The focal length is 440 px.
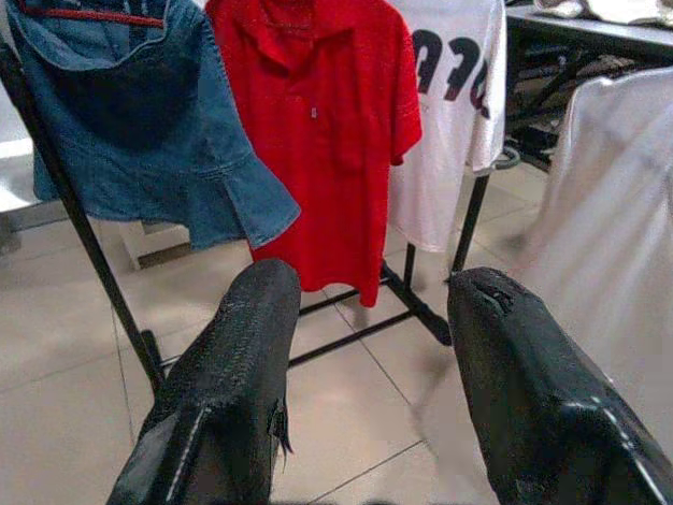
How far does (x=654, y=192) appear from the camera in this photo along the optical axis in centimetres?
32.5

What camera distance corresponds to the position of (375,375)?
100.5cm

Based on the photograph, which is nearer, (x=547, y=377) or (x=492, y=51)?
(x=547, y=377)

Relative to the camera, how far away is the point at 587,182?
36.8 cm

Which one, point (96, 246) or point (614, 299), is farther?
point (96, 246)

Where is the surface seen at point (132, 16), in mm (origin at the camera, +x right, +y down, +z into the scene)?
(-263, -304, 556)

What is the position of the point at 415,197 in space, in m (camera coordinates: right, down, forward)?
(0.172, -0.119, 0.943)

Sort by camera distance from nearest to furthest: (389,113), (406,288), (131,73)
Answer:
(131,73) → (389,113) → (406,288)

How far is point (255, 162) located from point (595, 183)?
415 mm

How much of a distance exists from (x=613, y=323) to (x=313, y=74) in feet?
1.79

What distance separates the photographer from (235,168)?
1.940 ft

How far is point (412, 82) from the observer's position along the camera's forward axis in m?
0.67

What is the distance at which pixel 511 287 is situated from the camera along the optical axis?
0.08 meters

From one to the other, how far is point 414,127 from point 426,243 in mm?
335

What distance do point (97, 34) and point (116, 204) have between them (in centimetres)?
25.5

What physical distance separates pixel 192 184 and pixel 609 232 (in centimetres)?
53.0

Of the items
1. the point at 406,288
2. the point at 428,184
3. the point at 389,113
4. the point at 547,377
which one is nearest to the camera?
the point at 547,377

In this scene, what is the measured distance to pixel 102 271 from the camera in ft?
2.39

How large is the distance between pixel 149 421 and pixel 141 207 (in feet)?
2.38

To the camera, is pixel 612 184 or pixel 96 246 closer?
pixel 612 184

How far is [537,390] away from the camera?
0.201 feet

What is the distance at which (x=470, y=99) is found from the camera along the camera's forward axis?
78.9cm

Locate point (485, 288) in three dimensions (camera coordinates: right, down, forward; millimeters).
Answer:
(29, 7, 84)
